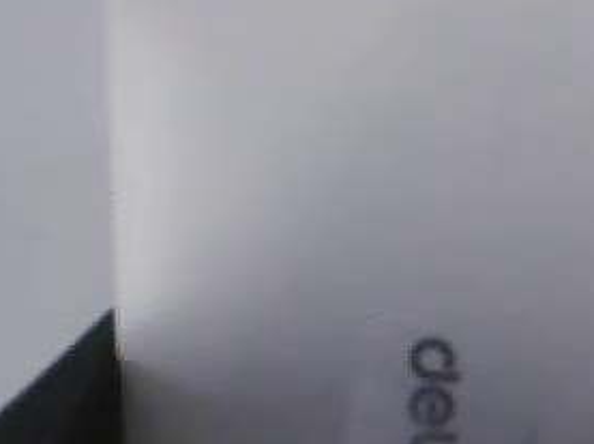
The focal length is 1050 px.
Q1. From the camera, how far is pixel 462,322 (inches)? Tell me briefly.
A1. 3.9 inches or so.

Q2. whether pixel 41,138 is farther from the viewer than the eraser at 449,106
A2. yes

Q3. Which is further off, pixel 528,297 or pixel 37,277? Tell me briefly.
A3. Pixel 37,277, by depth.

